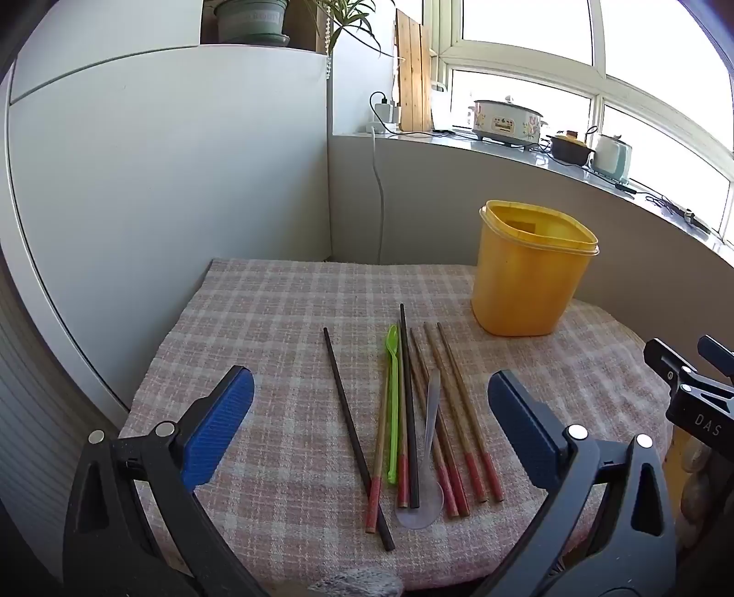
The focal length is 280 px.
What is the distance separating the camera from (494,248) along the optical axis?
0.256 meters

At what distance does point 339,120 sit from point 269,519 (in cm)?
73.4

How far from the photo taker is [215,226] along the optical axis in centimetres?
46.0

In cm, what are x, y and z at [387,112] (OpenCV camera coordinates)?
(5.0, -47.0, 64.2)

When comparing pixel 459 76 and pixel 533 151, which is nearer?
pixel 533 151

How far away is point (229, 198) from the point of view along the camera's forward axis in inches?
18.24

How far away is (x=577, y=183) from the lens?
1.084 feet

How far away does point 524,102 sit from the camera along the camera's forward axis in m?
0.831

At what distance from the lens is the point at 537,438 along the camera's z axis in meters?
0.064

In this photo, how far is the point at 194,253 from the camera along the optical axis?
43.9 centimetres

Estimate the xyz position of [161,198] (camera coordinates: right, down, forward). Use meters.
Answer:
(-0.332, -0.147, 0.345)

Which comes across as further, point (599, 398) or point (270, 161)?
point (270, 161)

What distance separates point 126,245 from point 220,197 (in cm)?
19.5

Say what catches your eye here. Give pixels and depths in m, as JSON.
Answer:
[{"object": "empty yellow bin", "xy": [532, 270], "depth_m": 0.238}, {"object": "cloth", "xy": [275, 321], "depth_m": 0.326}]

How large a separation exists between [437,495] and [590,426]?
17.8 centimetres

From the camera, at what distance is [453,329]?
0.331m

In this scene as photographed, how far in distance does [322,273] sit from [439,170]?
0.273 metres

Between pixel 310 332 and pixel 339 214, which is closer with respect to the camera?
pixel 310 332
